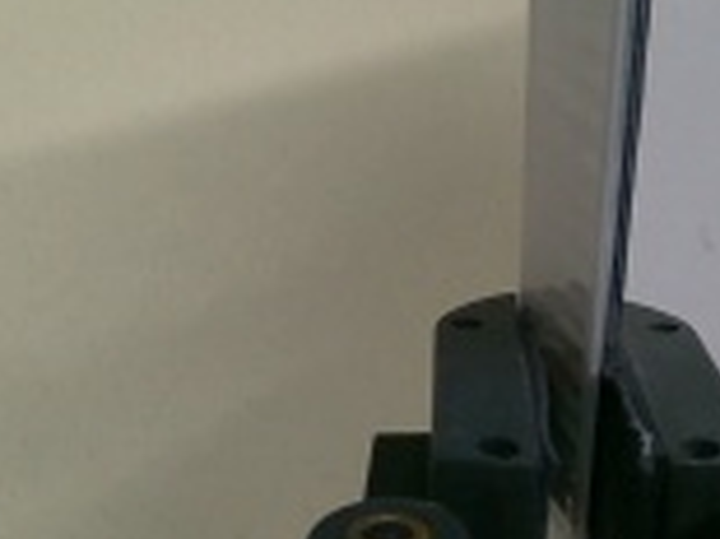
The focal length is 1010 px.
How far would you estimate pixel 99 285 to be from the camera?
174 mm

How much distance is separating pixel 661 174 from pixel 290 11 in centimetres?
12.5

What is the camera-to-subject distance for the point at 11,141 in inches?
7.30

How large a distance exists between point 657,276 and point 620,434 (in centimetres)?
4.4

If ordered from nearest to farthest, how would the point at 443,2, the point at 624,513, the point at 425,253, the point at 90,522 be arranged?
1. the point at 624,513
2. the point at 90,522
3. the point at 425,253
4. the point at 443,2

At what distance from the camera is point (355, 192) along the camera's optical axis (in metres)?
0.204

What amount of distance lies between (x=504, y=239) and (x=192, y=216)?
64mm

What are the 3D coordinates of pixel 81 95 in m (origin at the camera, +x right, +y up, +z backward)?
(-0.050, 0.031, -0.196)

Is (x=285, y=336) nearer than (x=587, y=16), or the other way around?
(x=587, y=16)

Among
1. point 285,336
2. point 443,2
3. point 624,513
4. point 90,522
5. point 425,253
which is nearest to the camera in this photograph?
point 624,513

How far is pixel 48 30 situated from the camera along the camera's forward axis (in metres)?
0.202

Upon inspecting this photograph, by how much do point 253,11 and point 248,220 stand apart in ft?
0.181

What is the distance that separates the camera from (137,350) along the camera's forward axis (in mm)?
170

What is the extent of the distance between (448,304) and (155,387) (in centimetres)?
5.9

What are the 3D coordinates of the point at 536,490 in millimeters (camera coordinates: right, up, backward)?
(14, -18, -80)

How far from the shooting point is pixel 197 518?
156mm

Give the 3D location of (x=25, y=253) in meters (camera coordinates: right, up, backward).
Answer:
(-0.054, 0.002, -0.174)

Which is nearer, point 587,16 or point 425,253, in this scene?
point 587,16

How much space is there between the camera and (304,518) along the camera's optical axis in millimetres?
161

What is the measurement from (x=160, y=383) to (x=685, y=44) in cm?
9.6

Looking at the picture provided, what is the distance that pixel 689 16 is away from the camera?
11.8cm

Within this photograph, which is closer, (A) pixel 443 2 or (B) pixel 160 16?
(B) pixel 160 16

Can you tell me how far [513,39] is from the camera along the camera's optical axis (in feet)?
0.817
